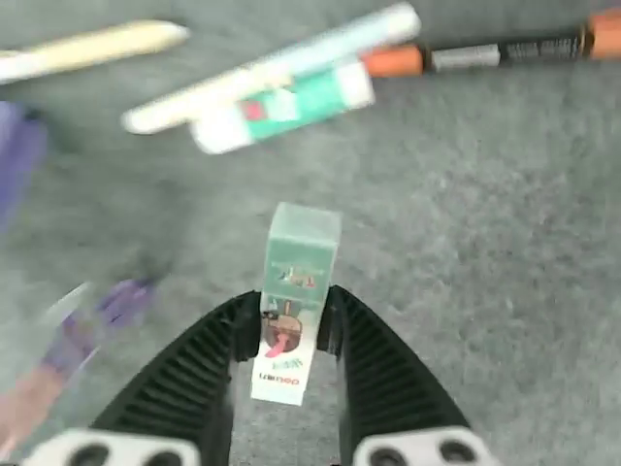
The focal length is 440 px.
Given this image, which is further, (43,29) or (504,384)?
(504,384)

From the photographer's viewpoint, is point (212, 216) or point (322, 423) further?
point (322, 423)

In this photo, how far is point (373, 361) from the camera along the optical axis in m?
0.102

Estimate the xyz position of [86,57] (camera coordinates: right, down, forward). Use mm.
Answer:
(-112, -84, 211)

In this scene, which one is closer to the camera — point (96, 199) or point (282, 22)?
point (282, 22)

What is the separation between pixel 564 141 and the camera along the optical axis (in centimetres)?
21.7

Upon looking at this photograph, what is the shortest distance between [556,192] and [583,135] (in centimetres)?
3.0

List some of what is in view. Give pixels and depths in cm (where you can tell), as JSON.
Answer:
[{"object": "stick", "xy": [282, 109], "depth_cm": 20.1}, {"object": "clear case", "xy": [303, 243]}, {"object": "marker", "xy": [504, 50], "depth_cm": 20.4}]

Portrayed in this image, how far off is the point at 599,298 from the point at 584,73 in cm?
11.9

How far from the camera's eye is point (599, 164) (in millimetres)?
220

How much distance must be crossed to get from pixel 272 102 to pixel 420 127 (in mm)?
74

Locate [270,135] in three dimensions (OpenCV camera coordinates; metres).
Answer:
(-0.026, -0.050, 0.223)

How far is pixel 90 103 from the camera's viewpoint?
8.76 inches

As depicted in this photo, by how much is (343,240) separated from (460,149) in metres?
0.076

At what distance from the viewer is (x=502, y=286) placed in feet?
0.790

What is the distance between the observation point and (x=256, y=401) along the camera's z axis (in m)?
0.270

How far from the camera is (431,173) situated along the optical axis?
225 mm

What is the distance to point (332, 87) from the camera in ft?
0.647
